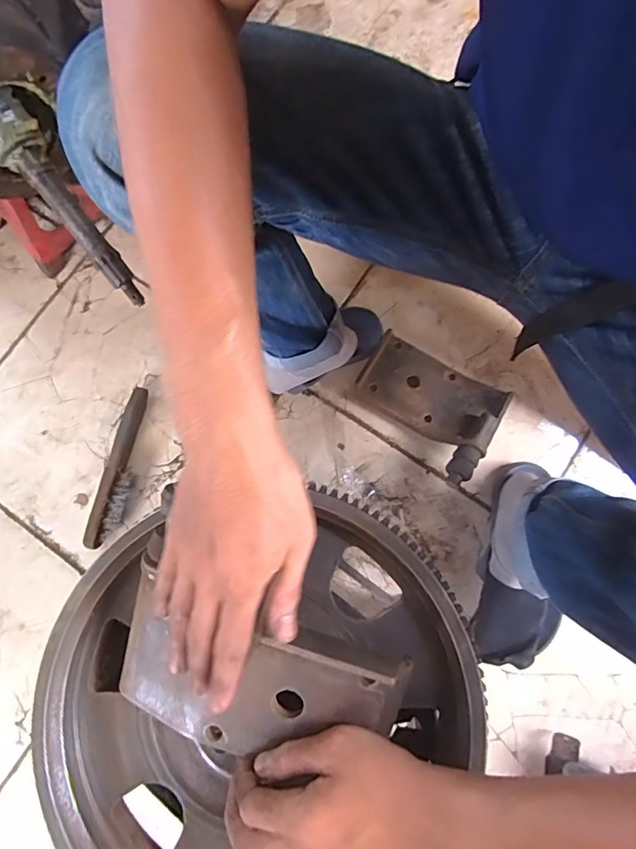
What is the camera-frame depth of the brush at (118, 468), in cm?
71.0
